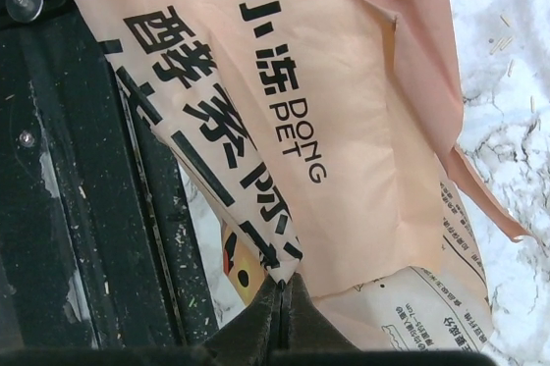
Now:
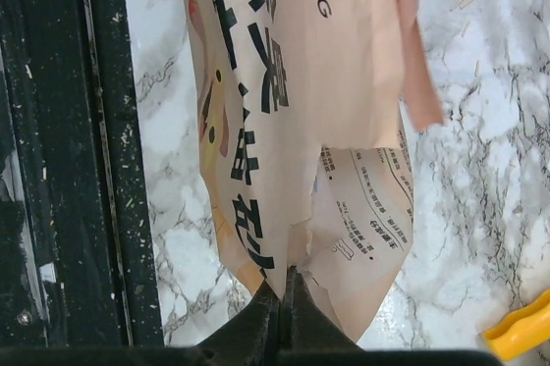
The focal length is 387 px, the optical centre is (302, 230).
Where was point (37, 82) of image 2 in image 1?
[91, 201]
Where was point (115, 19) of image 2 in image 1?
hidden
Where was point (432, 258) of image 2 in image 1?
[527, 311]
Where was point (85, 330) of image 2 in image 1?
out of view
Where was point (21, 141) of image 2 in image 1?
[81, 260]
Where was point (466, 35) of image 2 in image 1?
[512, 74]
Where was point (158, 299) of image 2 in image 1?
out of view
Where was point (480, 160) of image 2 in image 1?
out of view
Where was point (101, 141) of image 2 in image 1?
[157, 246]
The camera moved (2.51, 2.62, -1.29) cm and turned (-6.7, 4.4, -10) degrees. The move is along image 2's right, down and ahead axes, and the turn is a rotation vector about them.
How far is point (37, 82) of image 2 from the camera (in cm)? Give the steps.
Same point in image 1: (91, 201)
Lens distortion: small
Corrected for the turn = (91, 201) rotated by (6.7, -4.4, 10) degrees = (59, 111)
Parallax in y = 111 - 82 = 29 px
Pixels from centre = 111 - 230 = -119 px
Depth = (focal length * move down - pixels from centre * move ahead) / parallax = (387 * 2.62 - (-119) * (-1.29)) / 29 = (1013.94 - 153.51) / 29 = 860.43 / 29 = 29.7 cm
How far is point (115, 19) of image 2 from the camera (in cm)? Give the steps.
Same point in image 1: hidden, so can't triangulate
Depth by eye ≈ 28.9 cm
